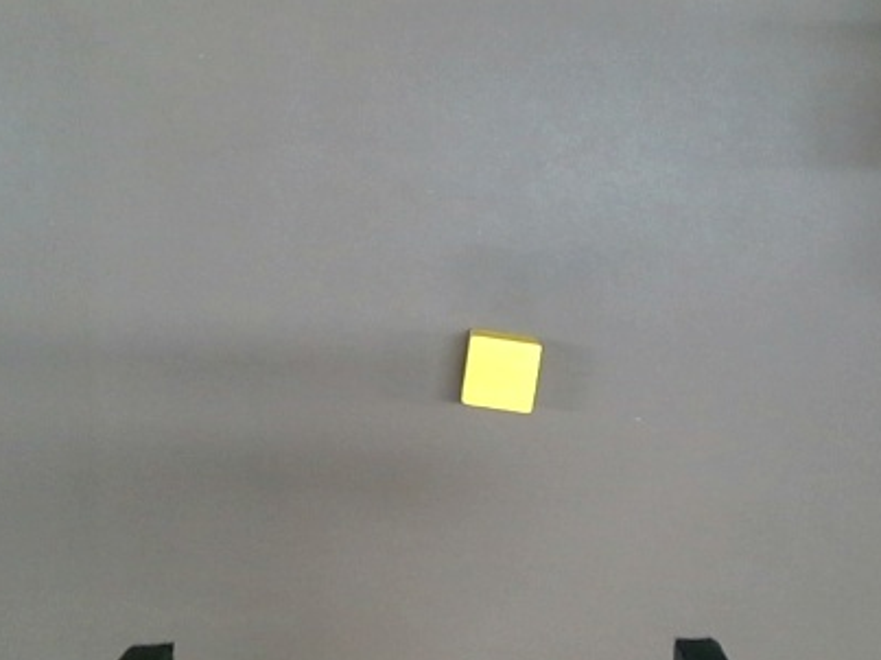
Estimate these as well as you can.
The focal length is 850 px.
Give the horizontal offset in the image from the fingertips to the yellow block @ 501,372. Use a full sentence. If something is missing from the image, reply 'can't see it'.
The horizontal offset in the image from the tool tip to the yellow block @ 501,372 is 2.9 centimeters right.

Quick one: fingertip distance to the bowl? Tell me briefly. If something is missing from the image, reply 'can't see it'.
can't see it

